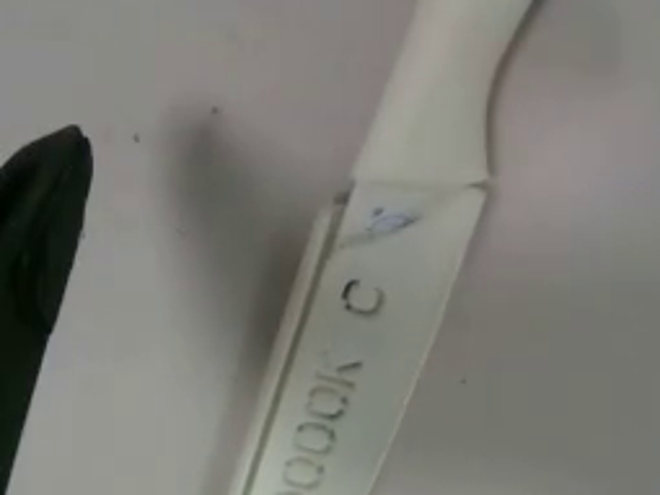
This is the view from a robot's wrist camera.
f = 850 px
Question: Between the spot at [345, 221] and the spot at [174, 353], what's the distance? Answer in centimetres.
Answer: Estimated: 4.2 centimetres.

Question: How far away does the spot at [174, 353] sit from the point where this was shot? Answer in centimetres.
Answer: Estimated at 15.6 centimetres.

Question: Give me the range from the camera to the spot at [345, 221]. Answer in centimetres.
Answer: The depth is 14.0 centimetres.

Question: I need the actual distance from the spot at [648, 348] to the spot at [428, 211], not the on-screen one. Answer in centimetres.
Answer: About 4.8 centimetres, straight-line.

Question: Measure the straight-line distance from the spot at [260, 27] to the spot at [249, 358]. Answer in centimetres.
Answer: Somewhere around 5.9 centimetres.

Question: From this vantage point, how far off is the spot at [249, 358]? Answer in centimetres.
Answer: Around 15.6 centimetres.

